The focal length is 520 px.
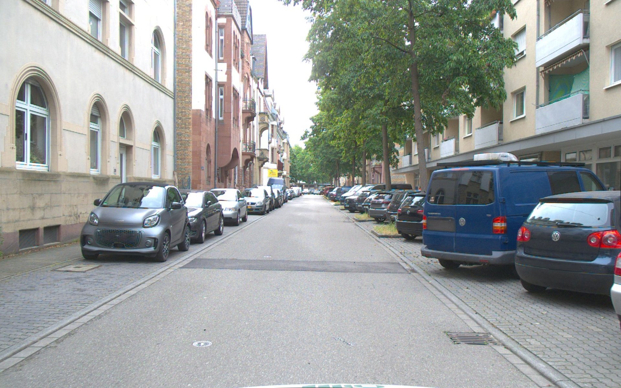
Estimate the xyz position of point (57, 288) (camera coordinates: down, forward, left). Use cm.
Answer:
(137, 763, 377)

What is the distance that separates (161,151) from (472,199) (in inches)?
595

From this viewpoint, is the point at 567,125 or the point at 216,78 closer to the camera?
the point at 567,125

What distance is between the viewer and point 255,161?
2202 inches

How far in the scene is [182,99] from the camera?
1140 inches

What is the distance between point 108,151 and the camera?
1576cm

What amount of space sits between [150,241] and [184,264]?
80 centimetres

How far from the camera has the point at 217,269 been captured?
9.72 meters

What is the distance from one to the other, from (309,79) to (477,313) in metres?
12.4

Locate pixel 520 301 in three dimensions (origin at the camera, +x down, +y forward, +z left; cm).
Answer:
(149, 736, -289)

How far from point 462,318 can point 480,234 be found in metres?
2.69

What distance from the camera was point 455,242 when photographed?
30.6 ft

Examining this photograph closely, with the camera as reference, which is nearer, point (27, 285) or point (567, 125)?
point (27, 285)

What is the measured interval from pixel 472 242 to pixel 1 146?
918 cm

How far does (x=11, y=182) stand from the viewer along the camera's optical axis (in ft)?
34.6

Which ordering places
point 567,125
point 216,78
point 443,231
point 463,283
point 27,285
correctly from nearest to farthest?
point 27,285, point 463,283, point 443,231, point 567,125, point 216,78

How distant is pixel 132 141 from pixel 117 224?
8271 mm

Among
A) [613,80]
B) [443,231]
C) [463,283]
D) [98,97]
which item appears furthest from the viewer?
[613,80]

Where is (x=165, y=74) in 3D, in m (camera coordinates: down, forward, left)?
(-4.68, 21.96, 6.33)

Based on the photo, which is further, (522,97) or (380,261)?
(522,97)

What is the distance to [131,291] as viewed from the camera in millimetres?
7604

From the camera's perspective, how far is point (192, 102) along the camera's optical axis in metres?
28.9

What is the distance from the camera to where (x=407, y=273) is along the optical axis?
9825mm
